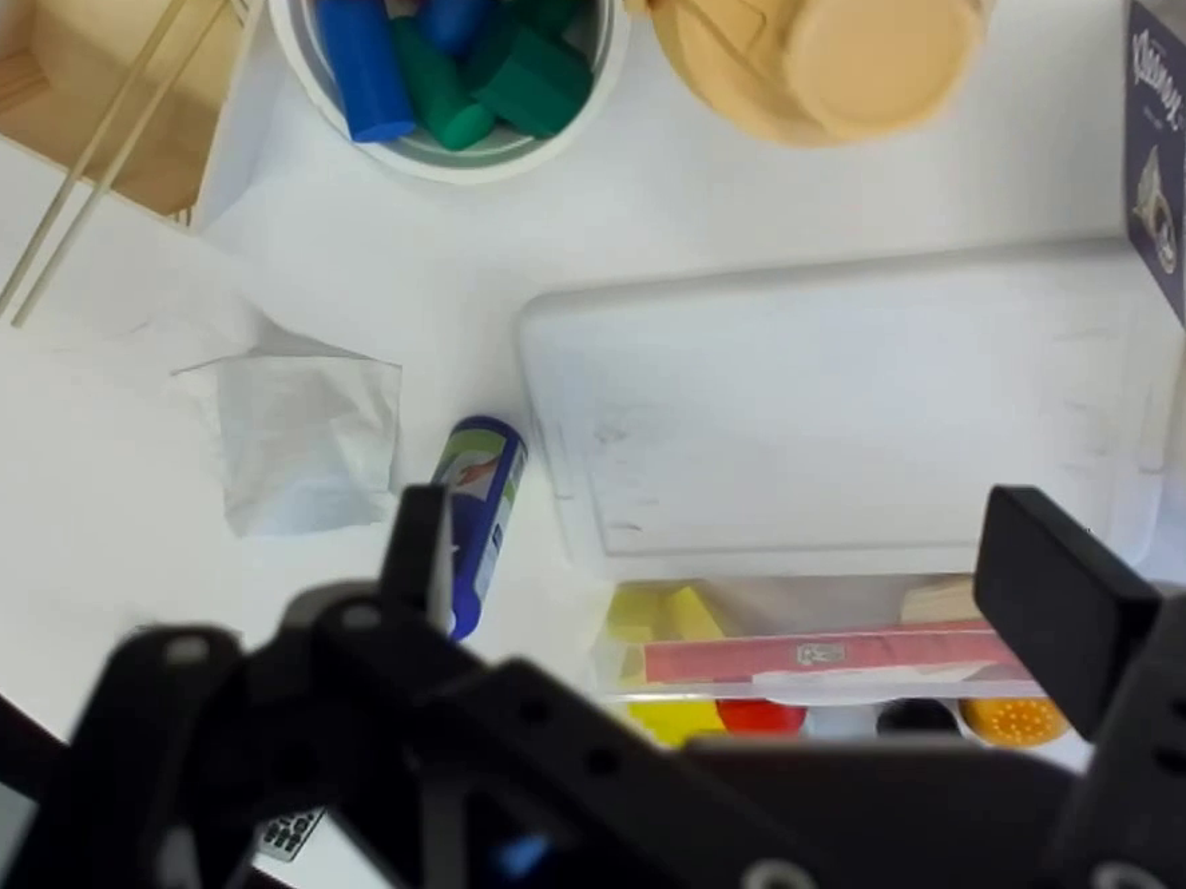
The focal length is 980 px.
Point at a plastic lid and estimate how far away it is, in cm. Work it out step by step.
Pixel: (841, 423)
Edge pixels: (546, 441), (1174, 394)
Size in pixels = √((1174 − 546)² + (441 − 394)²) = 630 px
Real size ≈ 32.5 cm
Depth = focal length × real size / size in pixels = 980 × 32.5 / 630 = 50.6 cm
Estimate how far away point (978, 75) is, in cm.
43.3
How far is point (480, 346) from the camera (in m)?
0.557
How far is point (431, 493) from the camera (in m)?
0.153
